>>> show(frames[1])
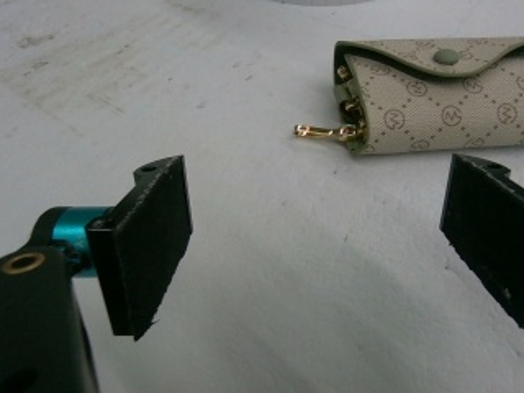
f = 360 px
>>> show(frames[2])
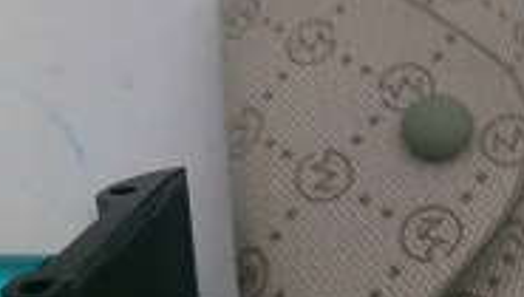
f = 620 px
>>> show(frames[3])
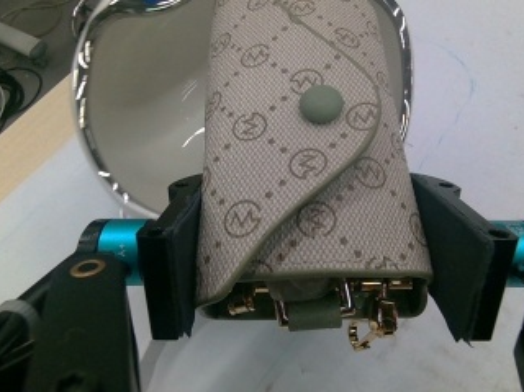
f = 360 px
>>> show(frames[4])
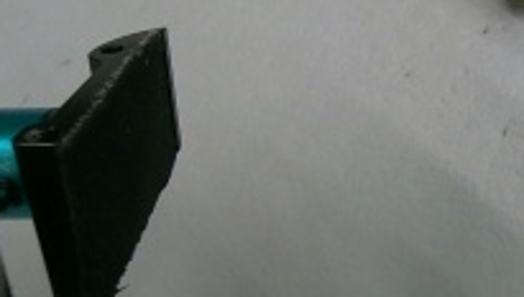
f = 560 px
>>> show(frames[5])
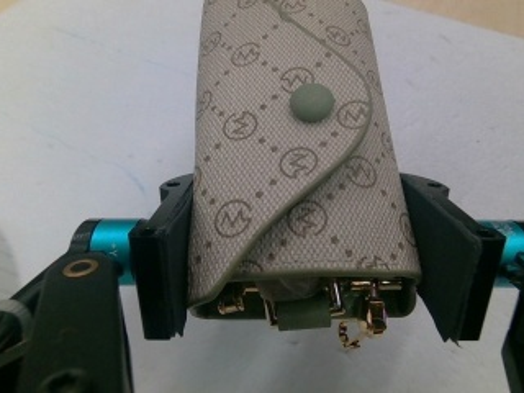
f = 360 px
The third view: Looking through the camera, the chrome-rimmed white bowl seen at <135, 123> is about 0.153 m away.
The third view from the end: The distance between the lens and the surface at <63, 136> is 0.271 m.
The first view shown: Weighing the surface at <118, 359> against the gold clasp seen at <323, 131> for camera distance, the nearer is the surface at <118, 359>.
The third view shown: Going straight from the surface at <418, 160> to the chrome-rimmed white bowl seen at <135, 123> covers 0.157 m.
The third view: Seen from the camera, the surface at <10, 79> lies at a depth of 1.221 m.
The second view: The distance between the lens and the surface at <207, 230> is 0.122 m.
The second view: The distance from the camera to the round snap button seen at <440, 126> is 0.089 m.
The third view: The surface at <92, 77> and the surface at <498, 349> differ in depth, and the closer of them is the surface at <92, 77>.
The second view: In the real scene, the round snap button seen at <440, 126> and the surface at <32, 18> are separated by 0.109 m, point to point.
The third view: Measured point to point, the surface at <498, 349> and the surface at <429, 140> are 0.118 m apart.
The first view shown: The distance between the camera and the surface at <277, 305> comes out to 0.121 m.
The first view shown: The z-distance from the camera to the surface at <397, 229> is 0.134 m.
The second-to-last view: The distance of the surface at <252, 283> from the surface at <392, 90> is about 0.059 m.
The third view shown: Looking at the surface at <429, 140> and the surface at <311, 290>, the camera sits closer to the surface at <311, 290>.
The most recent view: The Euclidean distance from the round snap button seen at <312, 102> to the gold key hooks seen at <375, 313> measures 0.048 m.
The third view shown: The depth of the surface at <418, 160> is 0.207 m.
